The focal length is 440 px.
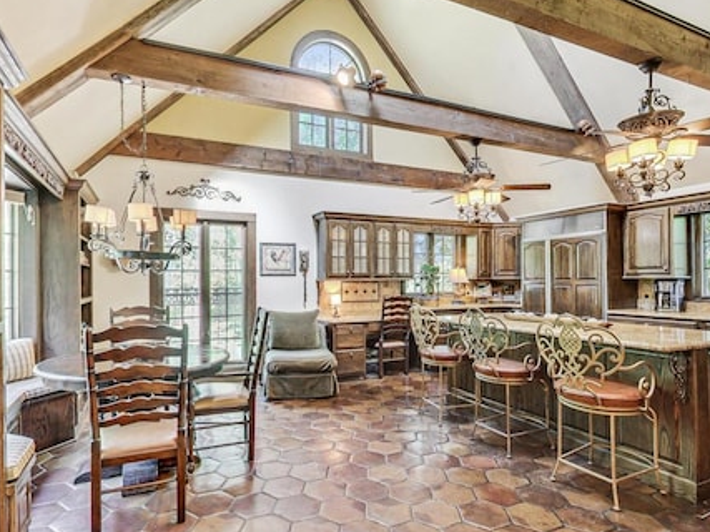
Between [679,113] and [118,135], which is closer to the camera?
[679,113]

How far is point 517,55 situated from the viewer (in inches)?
216

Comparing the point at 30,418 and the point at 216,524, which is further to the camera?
the point at 30,418

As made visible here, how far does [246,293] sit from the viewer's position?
6.04 m

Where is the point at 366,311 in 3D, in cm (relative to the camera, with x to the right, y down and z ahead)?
(16, 72, 685)

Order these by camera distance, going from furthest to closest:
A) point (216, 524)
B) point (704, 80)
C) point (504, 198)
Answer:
1. point (504, 198)
2. point (704, 80)
3. point (216, 524)

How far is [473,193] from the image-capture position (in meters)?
4.60

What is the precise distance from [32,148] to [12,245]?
4.51 feet

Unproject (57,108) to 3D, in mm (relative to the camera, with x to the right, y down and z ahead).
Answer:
(-2314, -1214, 3330)

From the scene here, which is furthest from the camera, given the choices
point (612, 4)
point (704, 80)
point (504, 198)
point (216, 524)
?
point (504, 198)

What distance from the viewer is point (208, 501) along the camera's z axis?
8.70 feet

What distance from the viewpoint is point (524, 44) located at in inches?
209

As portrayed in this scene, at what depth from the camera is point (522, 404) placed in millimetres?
4080

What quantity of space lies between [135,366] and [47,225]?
2589mm

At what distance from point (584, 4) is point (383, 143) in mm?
4437

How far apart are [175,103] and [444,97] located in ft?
12.7

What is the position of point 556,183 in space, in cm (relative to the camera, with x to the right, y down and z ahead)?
(301, -123, 691)

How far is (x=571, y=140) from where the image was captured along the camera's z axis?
5.43 meters

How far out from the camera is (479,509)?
8.57 ft

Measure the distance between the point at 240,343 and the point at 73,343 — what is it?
7.53ft

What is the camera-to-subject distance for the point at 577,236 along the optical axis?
6.47 meters

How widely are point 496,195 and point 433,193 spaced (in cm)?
294

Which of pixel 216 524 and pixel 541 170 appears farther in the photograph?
pixel 541 170
